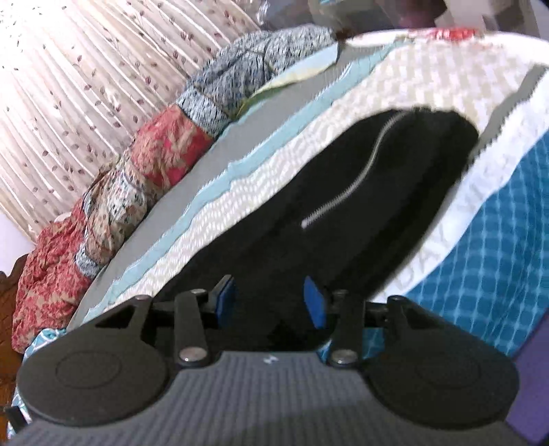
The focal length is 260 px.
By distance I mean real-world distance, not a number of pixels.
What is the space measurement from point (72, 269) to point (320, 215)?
0.96 metres

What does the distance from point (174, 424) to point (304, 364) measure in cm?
3.3

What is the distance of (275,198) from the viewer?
27.9cm

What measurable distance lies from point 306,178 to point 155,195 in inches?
24.37

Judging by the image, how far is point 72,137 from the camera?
41.54 inches

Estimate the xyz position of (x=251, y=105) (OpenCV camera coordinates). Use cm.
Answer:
(-6.0, -34.2, 69.7)

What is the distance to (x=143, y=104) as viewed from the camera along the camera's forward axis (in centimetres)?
115.0

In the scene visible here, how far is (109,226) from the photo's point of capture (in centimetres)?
71.2

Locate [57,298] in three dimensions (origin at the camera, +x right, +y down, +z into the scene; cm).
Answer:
(-88.4, 31.4, 74.6)

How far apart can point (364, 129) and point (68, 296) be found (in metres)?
1.09

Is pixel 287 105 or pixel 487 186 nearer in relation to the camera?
pixel 487 186

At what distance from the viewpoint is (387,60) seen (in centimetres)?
33.5

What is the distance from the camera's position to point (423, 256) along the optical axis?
0.479 ft

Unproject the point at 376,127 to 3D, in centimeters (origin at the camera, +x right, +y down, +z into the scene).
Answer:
(9.2, -8.3, 20.2)

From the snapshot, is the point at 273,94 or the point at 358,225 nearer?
the point at 358,225

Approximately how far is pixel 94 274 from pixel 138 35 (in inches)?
46.41

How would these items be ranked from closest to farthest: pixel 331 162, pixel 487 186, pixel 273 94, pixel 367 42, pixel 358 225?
1. pixel 487 186
2. pixel 358 225
3. pixel 331 162
4. pixel 367 42
5. pixel 273 94

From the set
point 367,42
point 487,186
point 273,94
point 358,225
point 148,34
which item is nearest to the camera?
point 487,186

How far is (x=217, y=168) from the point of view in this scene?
56.7cm

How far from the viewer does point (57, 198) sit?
117.0 centimetres

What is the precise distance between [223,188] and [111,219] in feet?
1.64

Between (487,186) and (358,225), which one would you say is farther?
(358,225)

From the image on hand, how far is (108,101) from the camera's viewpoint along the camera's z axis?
41.65 inches
